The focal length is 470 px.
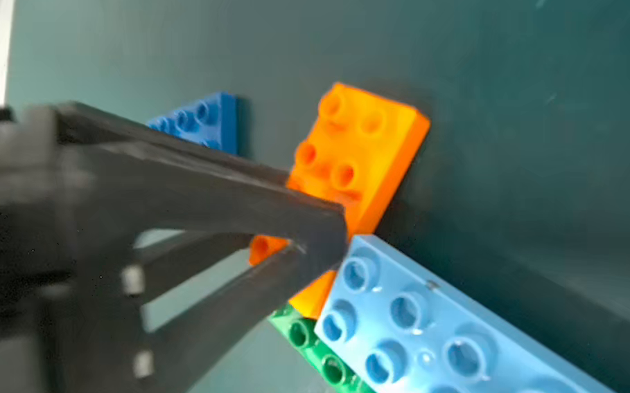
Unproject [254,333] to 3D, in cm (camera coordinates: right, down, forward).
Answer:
(-2.5, 5.2, 18.9)

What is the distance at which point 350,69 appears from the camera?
0.563 feet

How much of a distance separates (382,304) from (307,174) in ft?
0.145

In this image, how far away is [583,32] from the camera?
5.22 inches

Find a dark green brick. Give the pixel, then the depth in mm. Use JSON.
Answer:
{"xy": [333, 367], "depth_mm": 152}

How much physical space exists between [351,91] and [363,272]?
0.174ft

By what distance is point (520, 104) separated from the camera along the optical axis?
139mm

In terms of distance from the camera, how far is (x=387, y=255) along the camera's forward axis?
0.135m

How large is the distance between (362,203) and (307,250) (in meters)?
0.024

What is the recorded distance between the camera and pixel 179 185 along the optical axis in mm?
101

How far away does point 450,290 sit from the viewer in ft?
0.417

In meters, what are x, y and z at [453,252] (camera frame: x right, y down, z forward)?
(0.036, 0.015, 0.145)

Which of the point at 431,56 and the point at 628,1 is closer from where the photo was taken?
the point at 628,1

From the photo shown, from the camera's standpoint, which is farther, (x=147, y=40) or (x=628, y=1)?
(x=147, y=40)

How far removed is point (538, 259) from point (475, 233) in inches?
0.59

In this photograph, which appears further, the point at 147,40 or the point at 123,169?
the point at 147,40

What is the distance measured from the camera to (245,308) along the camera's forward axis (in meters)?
0.120

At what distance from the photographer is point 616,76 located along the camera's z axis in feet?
0.420
